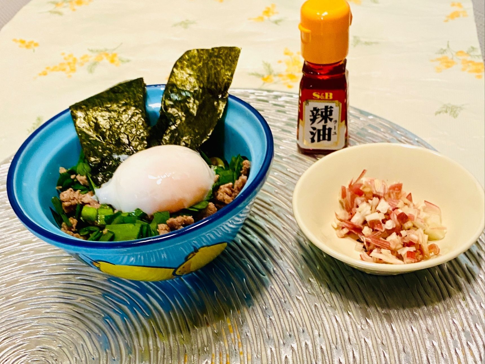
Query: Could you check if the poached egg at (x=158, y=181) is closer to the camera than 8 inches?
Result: no
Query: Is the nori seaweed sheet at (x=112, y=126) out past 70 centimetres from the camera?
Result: no
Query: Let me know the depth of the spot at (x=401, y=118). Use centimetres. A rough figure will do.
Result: 54
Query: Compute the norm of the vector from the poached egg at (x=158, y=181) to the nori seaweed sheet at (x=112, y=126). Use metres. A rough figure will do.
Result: 0.07
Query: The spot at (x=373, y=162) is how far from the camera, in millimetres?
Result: 456
